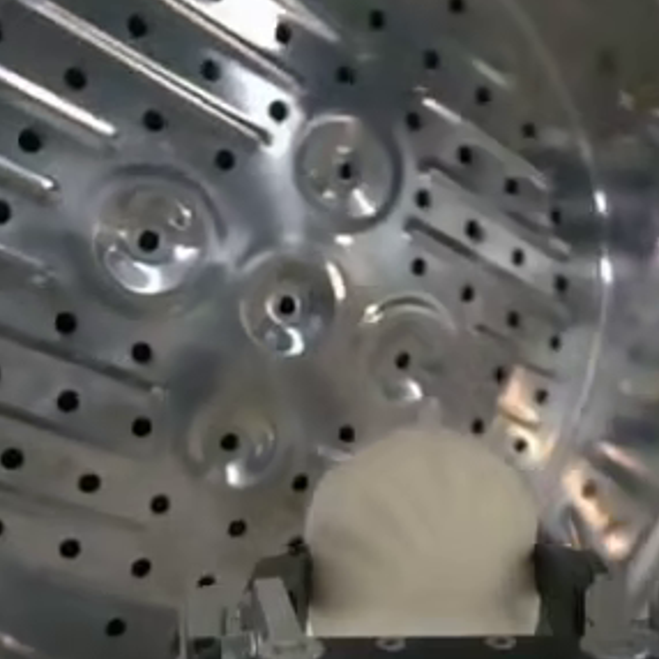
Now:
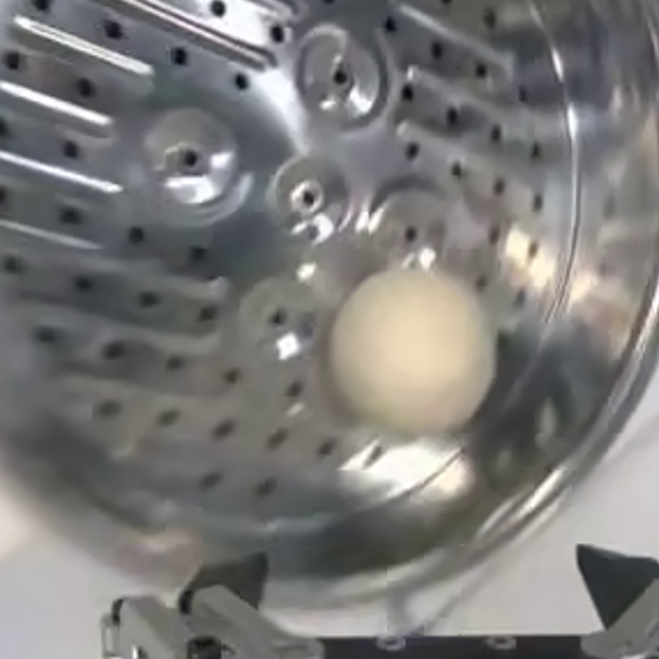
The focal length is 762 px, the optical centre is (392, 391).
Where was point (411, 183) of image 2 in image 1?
[411, 302]
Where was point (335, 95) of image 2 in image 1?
[336, 190]
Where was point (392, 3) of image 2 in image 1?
[419, 96]
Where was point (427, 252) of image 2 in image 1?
[418, 384]
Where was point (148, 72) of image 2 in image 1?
[111, 133]
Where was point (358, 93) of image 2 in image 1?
[364, 191]
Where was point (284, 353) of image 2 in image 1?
[232, 482]
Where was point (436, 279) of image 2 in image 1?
[426, 417]
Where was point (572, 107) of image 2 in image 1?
[610, 241]
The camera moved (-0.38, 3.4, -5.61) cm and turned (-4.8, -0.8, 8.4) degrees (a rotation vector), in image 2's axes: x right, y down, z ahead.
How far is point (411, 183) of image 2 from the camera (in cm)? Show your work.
Same point in image 1: (411, 302)
Lens distortion: small
Corrected for the turn = (411, 302) rotated by (4.8, 0.8, -8.4) degrees = (404, 234)
Parallax in y = 234 - 183 = 51 px
Pixels from centre = 234 - 391 = -157 px
Depth = (focal length * move down - pixels from centre * move ahead) / parallax = (762 * 3.4 - (-157) * (-5.61)) / 51 = (2590.8 - 880.77) / 51 = 1710.03 / 51 = 33.5 cm
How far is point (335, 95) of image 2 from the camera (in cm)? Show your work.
Same point in image 1: (336, 190)
Lens distortion: small
Corrected for the turn = (336, 190) rotated by (4.8, 0.8, -8.4) degrees = (311, 130)
Parallax in y = 130 - 95 = 35 px
Pixels from centre = 130 - 391 = -261 px
Depth = (focal length * move down - pixels from centre * move ahead) / parallax = (762 * 3.4 - (-261) * (-5.61)) / 35 = (2590.8 - 1464.21) / 35 = 1126.59 / 35 = 32.2 cm
